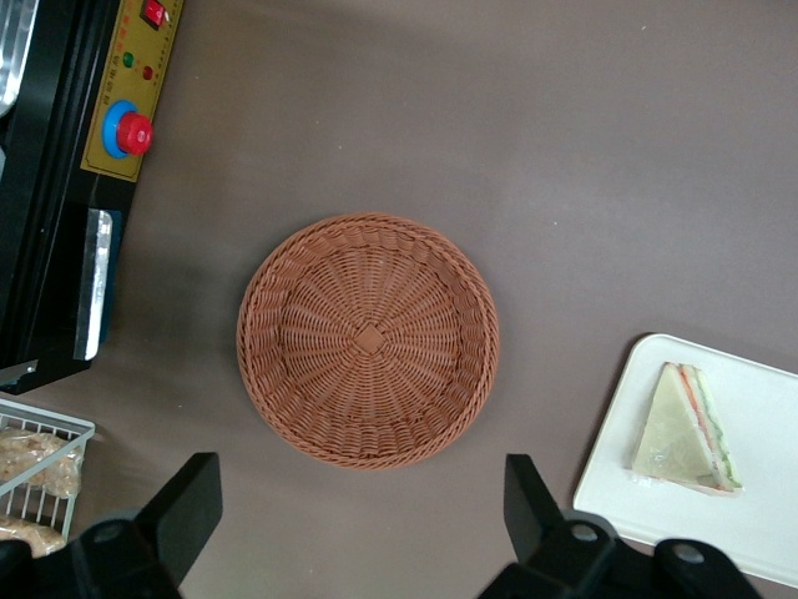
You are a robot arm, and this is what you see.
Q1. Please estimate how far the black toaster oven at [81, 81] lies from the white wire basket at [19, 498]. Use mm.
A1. 532 mm

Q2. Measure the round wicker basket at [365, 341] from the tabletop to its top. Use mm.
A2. Its top is 58 mm up.

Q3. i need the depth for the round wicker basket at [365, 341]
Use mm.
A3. Roughly 582 mm.

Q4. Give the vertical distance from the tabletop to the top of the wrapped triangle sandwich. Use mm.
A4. It reaches 95 mm.

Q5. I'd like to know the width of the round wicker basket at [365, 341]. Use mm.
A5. I'd say 293 mm.

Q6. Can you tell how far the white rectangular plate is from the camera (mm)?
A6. Around 598 mm.

